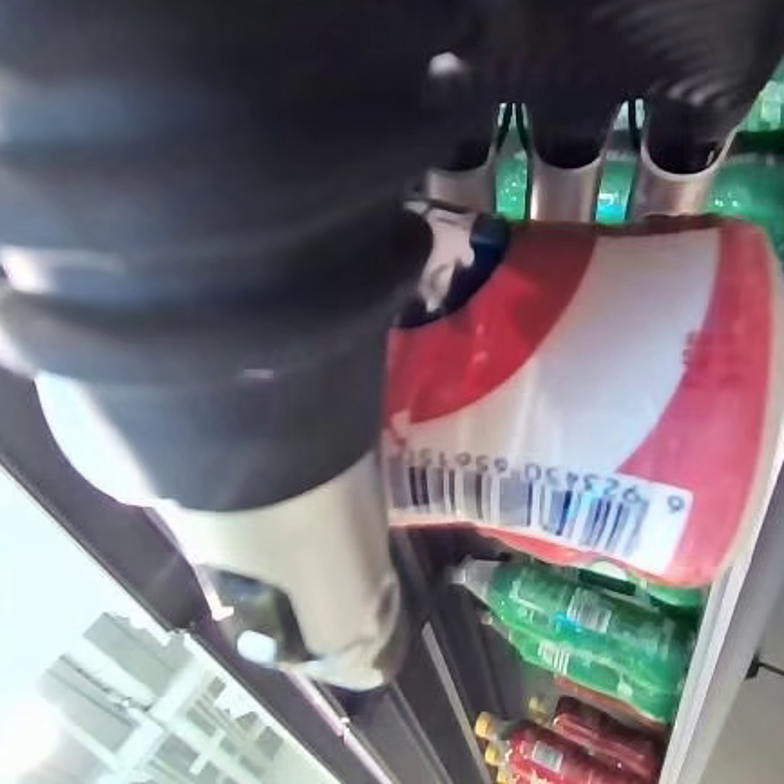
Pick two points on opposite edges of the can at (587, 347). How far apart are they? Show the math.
Actual size ≈ 5.8 cm
Edges: (557, 563), (605, 227)
Size in pixels = √((605 - 557)² + (563 - 227)²) = 339 px
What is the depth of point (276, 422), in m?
0.061
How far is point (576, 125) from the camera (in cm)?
10.9
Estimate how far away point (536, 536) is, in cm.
8.8
